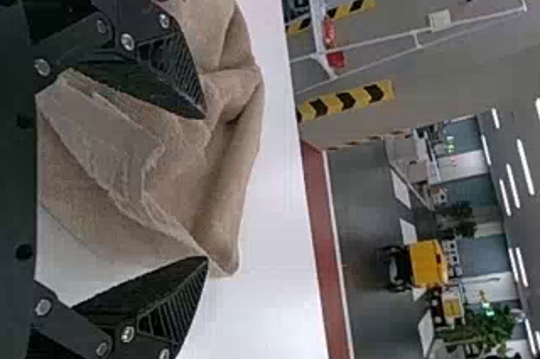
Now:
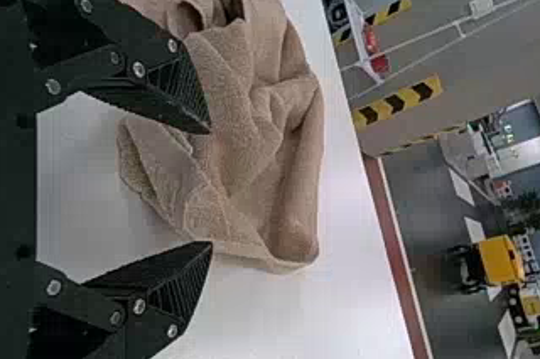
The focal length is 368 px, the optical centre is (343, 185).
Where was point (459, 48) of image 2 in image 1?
[414, 57]
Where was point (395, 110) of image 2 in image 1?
[345, 107]
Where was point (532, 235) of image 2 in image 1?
[459, 241]
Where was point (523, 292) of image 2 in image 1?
[445, 294]
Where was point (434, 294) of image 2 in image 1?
[363, 290]
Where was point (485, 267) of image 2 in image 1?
[413, 268]
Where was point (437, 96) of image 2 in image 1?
[387, 100]
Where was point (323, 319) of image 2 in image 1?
[236, 320]
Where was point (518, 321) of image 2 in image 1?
[438, 321]
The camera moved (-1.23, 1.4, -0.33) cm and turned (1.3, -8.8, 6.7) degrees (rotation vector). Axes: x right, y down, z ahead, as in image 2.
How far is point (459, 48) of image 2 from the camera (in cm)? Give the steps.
Match in image 1: (414, 57)
Lens distortion: small
With the camera's turn undone = (414, 57) rotated by (-1.3, 8.8, -6.7) degrees = (458, 50)
Shift in y = 50 - 48 = 2 px, too small to triangulate
Estimated depth ≈ 216.4 cm
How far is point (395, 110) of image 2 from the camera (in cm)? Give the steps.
Match in image 1: (345, 107)
Lens distortion: small
With the camera's turn undone = (345, 107) rotated by (-1.3, 8.8, -6.7) degrees = (393, 112)
Shift in x = 393 - 395 = -2 px, too small to triangulate
Estimated depth ≈ 237.4 cm
